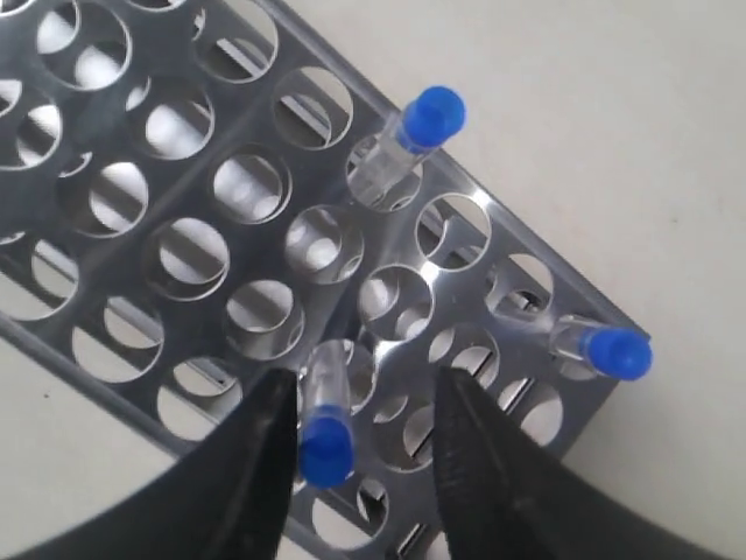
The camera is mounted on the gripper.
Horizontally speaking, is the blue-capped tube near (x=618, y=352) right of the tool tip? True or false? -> True.
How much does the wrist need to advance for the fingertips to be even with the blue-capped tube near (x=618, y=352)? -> 2.4 centimeters.
